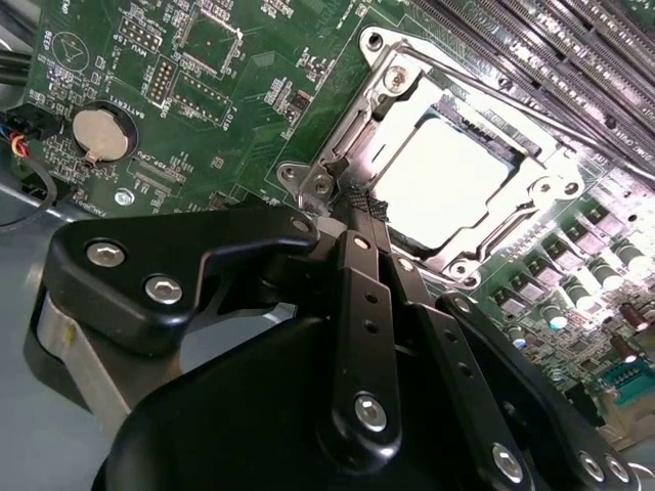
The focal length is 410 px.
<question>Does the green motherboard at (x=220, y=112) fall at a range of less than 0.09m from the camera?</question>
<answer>no</answer>
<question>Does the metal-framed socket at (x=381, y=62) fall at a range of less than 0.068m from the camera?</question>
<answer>no</answer>
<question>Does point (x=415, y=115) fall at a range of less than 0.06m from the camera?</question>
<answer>no</answer>
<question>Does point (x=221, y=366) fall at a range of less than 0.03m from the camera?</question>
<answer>no</answer>
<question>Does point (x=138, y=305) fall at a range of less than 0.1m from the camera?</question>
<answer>yes</answer>
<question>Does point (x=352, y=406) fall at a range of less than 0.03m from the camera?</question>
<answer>no</answer>
